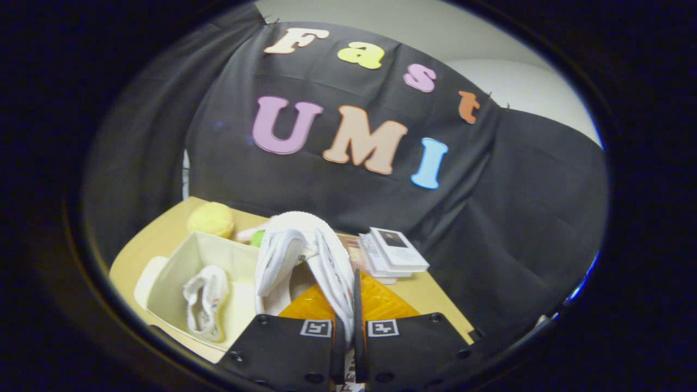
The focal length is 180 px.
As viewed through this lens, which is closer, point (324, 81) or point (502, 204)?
point (324, 81)

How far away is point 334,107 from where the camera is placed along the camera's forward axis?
0.720 metres

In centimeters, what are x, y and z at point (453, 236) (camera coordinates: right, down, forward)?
(71.5, 27.0, 110.5)

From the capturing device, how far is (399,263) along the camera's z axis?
552mm

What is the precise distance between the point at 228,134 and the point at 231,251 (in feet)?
2.286

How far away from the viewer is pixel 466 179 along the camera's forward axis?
99.8 centimetres

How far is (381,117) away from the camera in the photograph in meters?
0.782

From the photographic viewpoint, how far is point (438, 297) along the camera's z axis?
547 millimetres

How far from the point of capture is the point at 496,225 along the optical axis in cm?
84.1

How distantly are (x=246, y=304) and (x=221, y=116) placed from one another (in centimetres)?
90.8

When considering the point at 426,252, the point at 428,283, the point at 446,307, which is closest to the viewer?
the point at 446,307

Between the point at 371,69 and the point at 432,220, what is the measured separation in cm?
108.2

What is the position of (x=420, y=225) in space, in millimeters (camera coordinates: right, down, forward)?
(420, 163, 1047)

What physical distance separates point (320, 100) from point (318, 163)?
1.147 ft

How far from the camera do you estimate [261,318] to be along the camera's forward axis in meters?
0.061

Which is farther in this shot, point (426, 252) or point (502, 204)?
point (426, 252)

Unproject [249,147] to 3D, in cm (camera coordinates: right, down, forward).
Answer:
(-48.9, -30.2, 70.7)

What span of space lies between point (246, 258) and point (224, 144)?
706 mm

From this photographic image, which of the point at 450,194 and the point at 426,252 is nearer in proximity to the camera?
the point at 450,194

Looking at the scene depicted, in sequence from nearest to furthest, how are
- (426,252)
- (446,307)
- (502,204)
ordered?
1. (446,307)
2. (502,204)
3. (426,252)

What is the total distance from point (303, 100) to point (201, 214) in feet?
2.273

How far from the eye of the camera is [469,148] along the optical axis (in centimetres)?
92.1

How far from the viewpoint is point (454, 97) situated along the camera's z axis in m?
0.779
